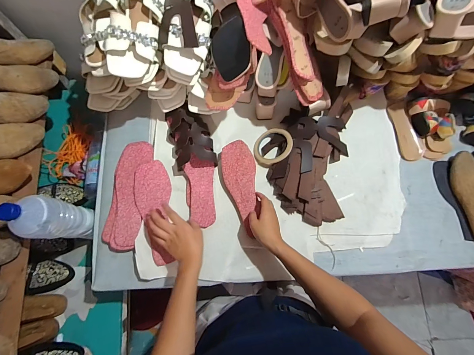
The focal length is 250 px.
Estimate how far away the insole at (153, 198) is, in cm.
58.7
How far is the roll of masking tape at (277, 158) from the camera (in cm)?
64.1
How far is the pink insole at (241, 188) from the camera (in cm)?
60.8
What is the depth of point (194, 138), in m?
0.605
